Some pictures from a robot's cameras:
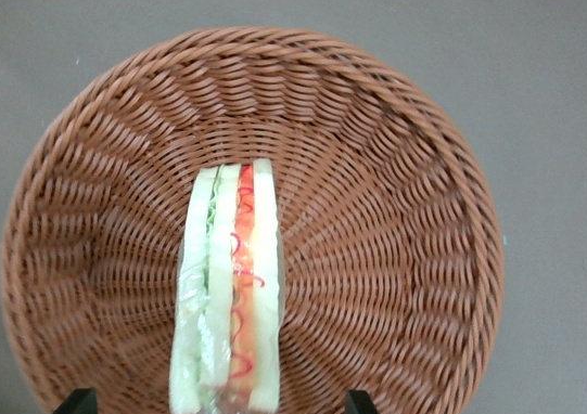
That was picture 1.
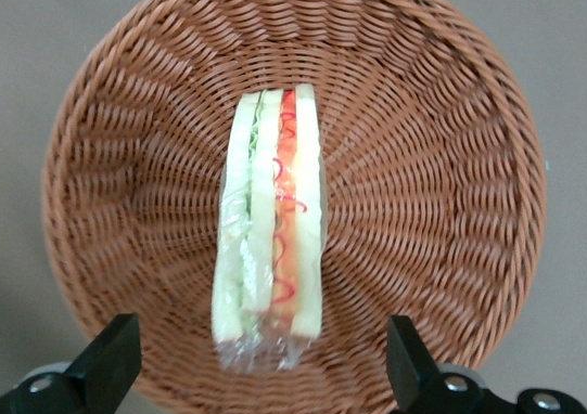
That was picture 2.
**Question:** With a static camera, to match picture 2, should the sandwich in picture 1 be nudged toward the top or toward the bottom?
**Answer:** Toward the top

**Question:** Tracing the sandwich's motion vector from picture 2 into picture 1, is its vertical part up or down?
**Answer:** Down

